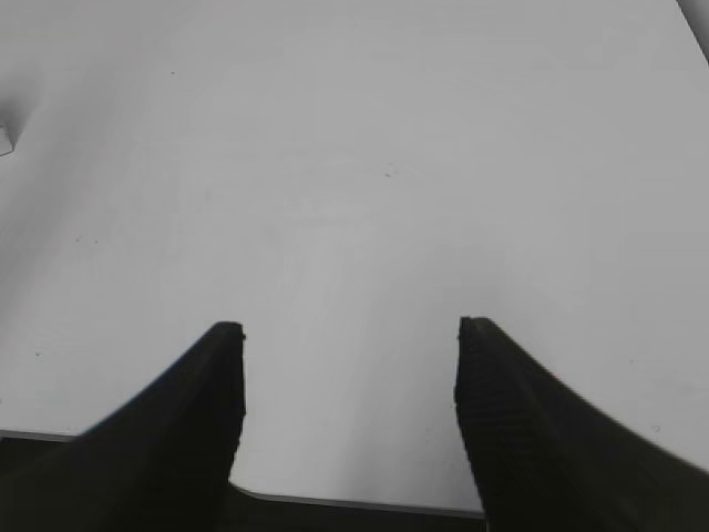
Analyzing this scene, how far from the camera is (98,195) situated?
47.4 centimetres

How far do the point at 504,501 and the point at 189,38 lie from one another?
619 mm

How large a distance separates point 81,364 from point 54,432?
1.86 inches

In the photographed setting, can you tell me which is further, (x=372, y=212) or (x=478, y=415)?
(x=372, y=212)

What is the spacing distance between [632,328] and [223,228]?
31.6cm

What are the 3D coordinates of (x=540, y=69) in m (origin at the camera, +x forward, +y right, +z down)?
(0.554, 0.185, -0.179)

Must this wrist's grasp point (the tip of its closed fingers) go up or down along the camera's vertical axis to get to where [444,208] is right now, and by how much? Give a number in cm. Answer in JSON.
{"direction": "up", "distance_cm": 5.6}

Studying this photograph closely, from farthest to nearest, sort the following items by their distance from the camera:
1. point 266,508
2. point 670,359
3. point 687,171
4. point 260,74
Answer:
1. point 260,74
2. point 687,171
3. point 670,359
4. point 266,508

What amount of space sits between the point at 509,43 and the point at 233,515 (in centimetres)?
51.2

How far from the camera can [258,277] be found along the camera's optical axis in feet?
1.367

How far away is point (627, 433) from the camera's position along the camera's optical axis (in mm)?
77

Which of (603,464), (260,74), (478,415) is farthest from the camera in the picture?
(260,74)

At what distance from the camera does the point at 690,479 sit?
6.5 centimetres

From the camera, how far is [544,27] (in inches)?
23.44

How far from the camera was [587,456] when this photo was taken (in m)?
0.070

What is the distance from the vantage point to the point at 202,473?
0.092 meters

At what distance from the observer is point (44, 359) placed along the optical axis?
0.383 m

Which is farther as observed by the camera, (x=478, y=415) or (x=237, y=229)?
(x=237, y=229)

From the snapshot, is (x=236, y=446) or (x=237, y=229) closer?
(x=236, y=446)

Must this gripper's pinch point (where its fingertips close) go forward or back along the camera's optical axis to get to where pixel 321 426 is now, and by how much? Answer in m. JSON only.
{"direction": "forward", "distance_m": 0.227}

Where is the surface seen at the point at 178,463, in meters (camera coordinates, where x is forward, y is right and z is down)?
(0.080, -0.026, 0.032)

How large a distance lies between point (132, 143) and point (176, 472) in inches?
19.14

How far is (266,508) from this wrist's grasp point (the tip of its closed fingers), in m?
0.245

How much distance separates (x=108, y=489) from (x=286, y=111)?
49.5 cm

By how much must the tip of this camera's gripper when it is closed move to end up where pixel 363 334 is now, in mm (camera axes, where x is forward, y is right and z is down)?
(264, 6, 37)

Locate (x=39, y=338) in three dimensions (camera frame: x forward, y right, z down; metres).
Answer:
(0.393, -0.228, 0.066)

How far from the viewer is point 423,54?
575 mm
